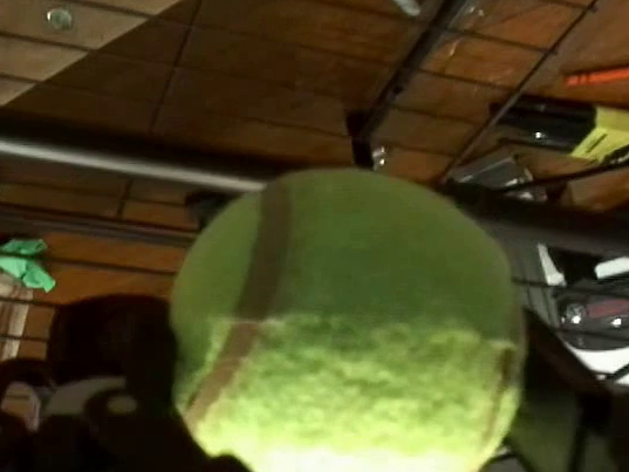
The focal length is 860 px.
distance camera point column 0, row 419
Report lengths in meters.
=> 0.110 m.
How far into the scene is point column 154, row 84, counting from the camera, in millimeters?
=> 656 mm.
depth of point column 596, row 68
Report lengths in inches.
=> 27.7 in.
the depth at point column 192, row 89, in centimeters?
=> 66.9 cm.
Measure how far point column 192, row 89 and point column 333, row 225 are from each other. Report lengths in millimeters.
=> 551 mm.
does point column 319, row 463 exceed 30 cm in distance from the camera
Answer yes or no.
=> No.
